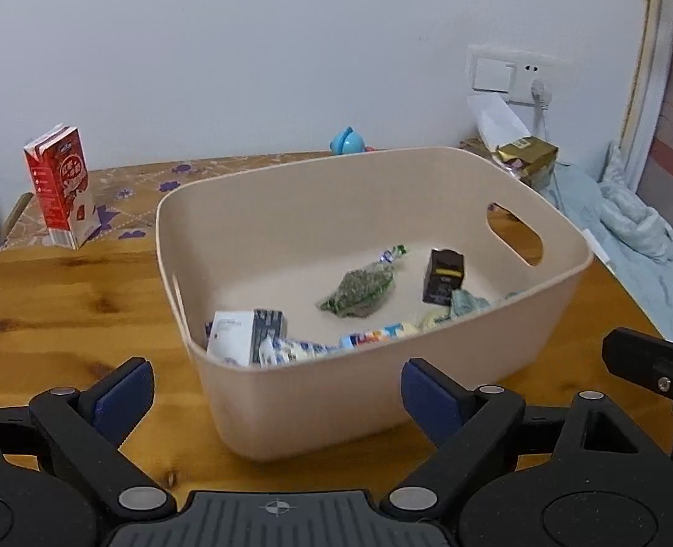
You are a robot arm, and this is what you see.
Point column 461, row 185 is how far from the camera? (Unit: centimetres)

Approximately 44.2 cm.

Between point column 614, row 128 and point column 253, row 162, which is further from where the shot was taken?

Point column 614, row 128, by depth.

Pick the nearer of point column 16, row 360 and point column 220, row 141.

point column 16, row 360

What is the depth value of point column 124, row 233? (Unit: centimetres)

Somewhere near 50.2 cm.

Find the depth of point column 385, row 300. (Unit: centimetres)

I'd estimate 43.0 cm.

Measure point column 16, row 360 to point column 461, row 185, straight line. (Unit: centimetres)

It comes to 45.8 cm.

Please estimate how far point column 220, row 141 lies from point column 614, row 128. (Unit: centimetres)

I'd say 76.4 cm.

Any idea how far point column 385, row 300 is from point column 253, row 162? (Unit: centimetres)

It comes to 33.8 cm.

